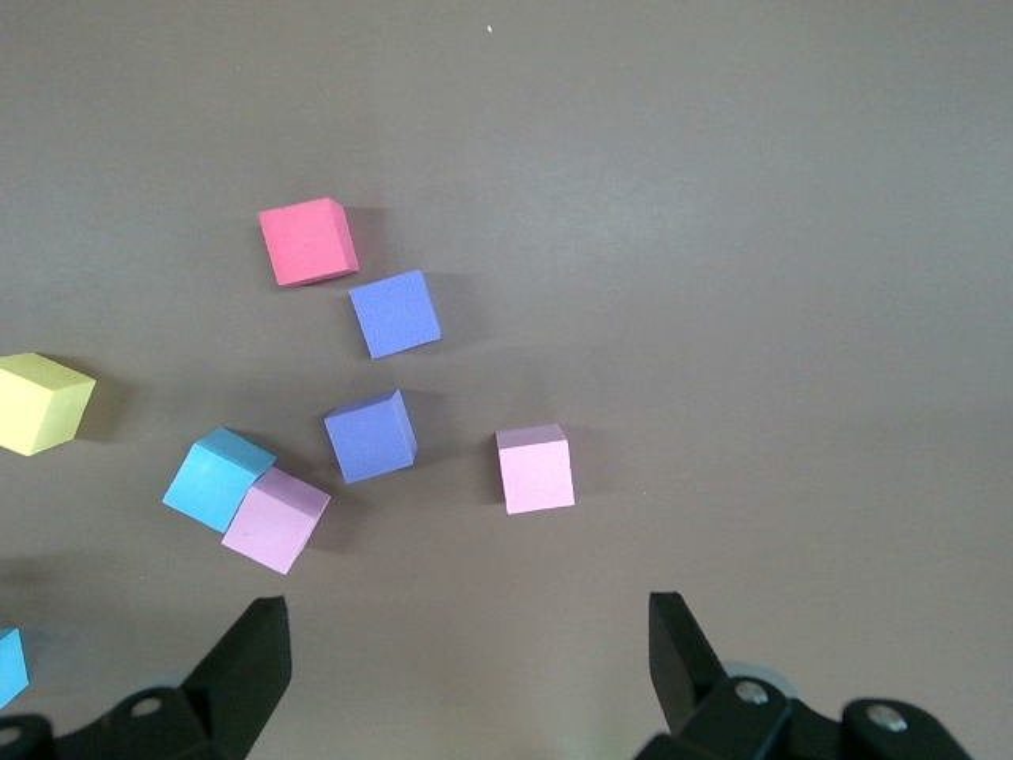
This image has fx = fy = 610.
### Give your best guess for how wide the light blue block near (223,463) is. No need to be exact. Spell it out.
two inches

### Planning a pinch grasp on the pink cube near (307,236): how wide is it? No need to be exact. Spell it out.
three inches

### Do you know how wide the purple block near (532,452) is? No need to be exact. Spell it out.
two inches

